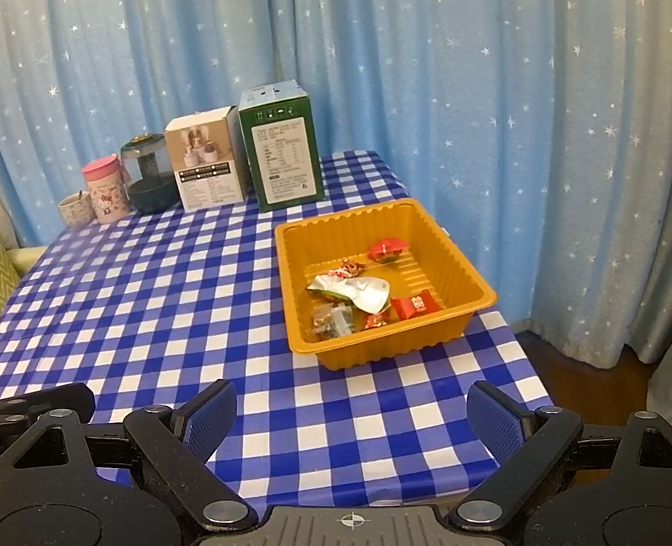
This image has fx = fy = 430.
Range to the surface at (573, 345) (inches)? around 49.9 inches
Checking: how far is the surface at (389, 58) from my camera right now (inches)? around 36.8 inches
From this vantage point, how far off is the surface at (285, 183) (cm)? around 78.1 centimeters
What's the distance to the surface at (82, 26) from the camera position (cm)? around 92.0 centimeters
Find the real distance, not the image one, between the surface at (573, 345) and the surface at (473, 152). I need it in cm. around 73.3 centimeters
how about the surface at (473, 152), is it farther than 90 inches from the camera nope
